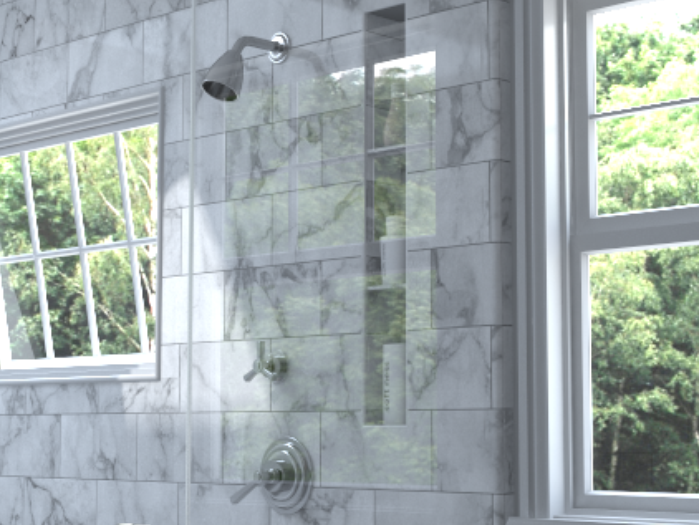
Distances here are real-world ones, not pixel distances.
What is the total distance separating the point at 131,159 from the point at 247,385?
1282 mm

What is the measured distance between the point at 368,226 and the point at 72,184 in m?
1.28

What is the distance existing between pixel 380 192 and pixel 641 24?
34.4 feet

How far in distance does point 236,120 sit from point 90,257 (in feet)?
2.74

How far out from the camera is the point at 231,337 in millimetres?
5764

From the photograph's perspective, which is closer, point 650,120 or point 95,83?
point 95,83

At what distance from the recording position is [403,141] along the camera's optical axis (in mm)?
6431

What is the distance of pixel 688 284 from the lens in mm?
14960

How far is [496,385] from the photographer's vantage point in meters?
2.82

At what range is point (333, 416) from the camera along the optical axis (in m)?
5.61

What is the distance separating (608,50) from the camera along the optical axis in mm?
16062

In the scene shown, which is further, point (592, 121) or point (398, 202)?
point (398, 202)

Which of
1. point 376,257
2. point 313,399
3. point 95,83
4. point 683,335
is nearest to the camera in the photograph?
point 313,399

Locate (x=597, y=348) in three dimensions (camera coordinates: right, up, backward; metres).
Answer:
(2.58, -0.90, -15.13)

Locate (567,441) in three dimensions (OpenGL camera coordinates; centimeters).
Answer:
(41, -34, -277)

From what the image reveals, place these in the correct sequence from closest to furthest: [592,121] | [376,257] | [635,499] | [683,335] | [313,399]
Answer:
[635,499] < [592,121] < [313,399] < [376,257] < [683,335]

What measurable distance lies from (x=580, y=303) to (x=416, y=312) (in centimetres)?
318

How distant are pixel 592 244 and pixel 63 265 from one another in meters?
3.84

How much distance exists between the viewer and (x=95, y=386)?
572 centimetres

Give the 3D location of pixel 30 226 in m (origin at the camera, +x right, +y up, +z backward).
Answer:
(-1.33, 0.15, -6.36)

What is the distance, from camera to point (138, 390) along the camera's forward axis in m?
5.67

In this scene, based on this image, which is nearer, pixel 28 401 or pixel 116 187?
pixel 28 401

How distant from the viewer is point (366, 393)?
5.70m
